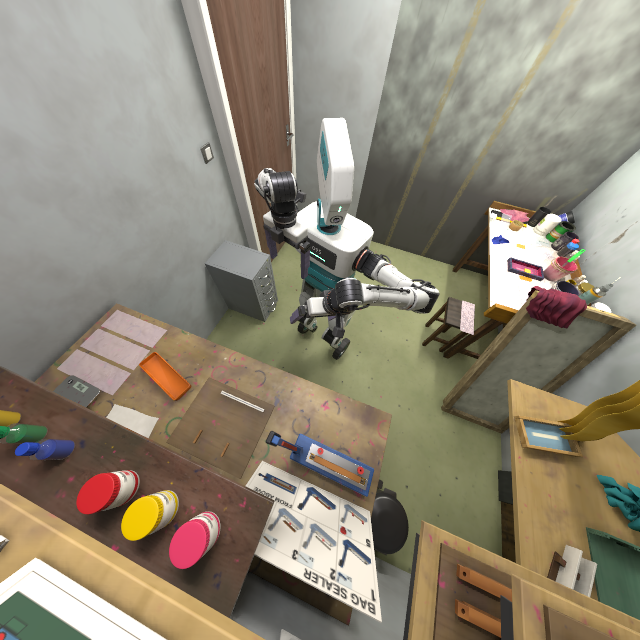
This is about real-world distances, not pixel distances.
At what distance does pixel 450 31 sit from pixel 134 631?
2.555 meters

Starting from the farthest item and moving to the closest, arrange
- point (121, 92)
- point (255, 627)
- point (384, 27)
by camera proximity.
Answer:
point (384, 27) → point (121, 92) → point (255, 627)

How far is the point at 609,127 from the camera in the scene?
4.833ft

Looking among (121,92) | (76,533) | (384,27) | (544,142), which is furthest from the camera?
(544,142)

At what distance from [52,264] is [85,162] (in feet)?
1.377

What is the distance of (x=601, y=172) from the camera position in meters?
1.647

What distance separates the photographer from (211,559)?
0.481 metres

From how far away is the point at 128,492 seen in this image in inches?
19.72

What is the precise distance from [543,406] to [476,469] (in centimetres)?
92.2

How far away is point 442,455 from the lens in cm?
168.7

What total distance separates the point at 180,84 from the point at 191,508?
1.740m

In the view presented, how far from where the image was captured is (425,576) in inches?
19.42

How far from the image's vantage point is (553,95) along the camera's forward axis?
1452 millimetres

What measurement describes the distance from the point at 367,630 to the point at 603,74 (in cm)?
289.8

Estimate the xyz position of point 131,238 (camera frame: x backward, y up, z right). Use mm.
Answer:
(-1139, 411, -950)

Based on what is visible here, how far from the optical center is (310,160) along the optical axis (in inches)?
91.30

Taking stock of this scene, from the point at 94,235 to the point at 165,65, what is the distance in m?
0.834

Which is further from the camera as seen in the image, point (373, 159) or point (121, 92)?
point (373, 159)

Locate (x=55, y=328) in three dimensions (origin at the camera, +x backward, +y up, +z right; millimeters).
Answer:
(-971, -37, -1136)

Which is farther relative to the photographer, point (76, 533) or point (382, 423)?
point (382, 423)

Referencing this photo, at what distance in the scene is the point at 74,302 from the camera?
39.51 inches

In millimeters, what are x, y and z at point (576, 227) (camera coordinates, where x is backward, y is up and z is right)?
(-1774, 726, 2014)

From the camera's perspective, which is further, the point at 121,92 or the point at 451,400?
the point at 451,400
